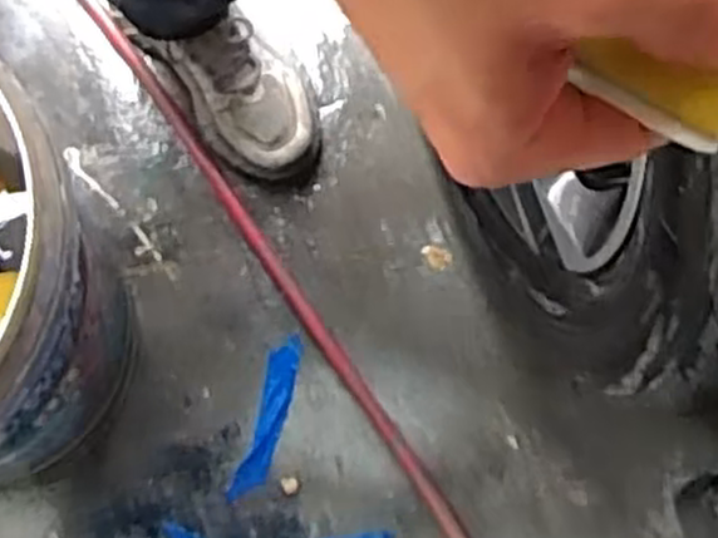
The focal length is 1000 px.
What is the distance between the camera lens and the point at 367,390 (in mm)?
875

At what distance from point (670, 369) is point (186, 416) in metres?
0.47

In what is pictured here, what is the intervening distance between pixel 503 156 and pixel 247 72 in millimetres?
667

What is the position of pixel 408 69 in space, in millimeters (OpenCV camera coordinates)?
(12, -47, 233)

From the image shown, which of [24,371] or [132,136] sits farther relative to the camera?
[132,136]

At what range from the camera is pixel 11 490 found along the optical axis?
33.31 inches

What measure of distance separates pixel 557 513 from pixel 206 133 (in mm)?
457

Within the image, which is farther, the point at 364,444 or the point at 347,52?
the point at 347,52

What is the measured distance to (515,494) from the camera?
2.810 feet

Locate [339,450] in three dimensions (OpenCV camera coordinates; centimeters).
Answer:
(-1.7, 15.7, 86.5)

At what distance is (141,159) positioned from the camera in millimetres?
919

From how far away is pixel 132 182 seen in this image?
2.992ft

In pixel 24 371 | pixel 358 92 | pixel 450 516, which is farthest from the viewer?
pixel 358 92

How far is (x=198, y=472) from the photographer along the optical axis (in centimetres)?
85.3

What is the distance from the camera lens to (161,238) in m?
0.90

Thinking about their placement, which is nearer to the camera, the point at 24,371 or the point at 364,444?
the point at 24,371

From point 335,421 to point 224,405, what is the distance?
9.8cm

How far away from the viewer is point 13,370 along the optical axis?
551 mm

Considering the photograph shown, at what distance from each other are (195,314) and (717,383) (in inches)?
19.90

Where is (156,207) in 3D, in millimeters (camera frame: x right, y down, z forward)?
(-185, -56, 907)

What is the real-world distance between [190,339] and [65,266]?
1.017 feet

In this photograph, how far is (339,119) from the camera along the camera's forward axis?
928mm

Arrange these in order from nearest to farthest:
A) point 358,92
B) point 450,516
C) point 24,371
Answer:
point 24,371 < point 450,516 < point 358,92
